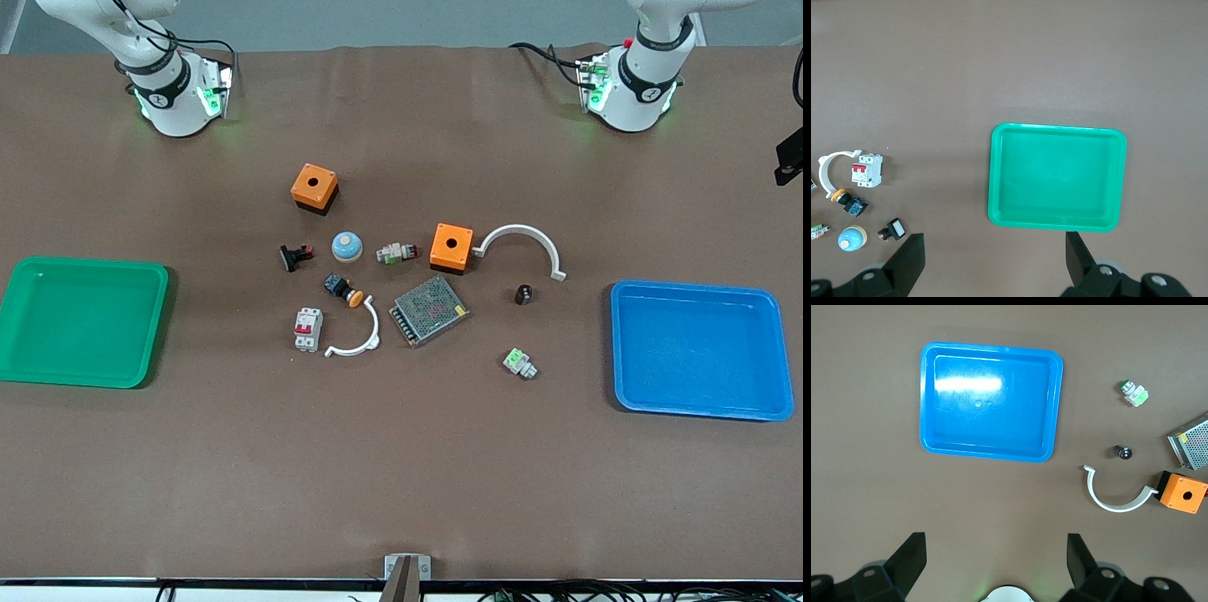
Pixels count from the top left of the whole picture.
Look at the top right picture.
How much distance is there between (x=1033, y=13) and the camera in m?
0.584

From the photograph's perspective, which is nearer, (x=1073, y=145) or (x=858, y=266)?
(x=1073, y=145)

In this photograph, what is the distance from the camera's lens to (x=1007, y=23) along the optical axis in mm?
587

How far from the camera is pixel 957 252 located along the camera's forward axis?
2.117 feet

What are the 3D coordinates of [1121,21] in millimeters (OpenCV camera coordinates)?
(268, -313, 581)

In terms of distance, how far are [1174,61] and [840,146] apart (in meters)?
0.880

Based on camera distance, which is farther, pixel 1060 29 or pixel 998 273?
pixel 998 273

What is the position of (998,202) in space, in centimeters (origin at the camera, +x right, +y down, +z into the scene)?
(-3.3, 13.7, 61.9)

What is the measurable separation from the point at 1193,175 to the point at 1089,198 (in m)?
0.273

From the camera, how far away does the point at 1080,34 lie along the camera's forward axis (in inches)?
23.08

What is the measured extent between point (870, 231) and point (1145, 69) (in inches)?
32.78

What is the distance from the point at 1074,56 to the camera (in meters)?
0.591

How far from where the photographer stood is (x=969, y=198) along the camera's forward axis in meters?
0.631

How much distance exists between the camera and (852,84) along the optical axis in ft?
1.998

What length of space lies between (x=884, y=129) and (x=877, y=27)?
0.833 ft

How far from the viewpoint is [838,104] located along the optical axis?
0.614 meters
